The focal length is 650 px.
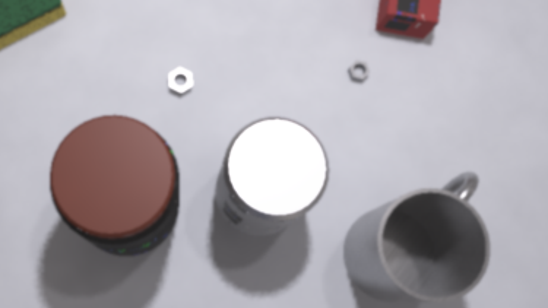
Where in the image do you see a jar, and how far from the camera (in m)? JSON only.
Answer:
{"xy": [116, 184], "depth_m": 0.407}

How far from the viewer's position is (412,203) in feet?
1.73

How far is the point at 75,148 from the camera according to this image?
40.9 cm

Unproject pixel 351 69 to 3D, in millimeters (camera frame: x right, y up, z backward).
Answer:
(66, 74, -587)

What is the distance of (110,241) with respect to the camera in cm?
41.7

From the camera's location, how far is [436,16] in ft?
1.90

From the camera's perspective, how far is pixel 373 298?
0.55 m

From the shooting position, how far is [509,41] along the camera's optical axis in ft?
2.05

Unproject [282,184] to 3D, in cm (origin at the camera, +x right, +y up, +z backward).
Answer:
(0.5, -2.1, -45.0)

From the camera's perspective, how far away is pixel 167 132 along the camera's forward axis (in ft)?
1.83

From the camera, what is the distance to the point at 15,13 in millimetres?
534
